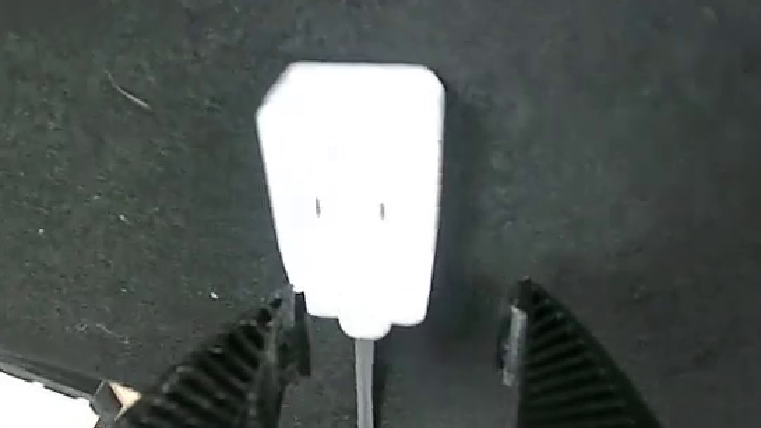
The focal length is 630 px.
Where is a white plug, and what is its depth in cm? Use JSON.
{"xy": [349, 132], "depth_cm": 11.2}
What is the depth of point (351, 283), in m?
0.13
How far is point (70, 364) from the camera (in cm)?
19.6
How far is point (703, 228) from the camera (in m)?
0.13
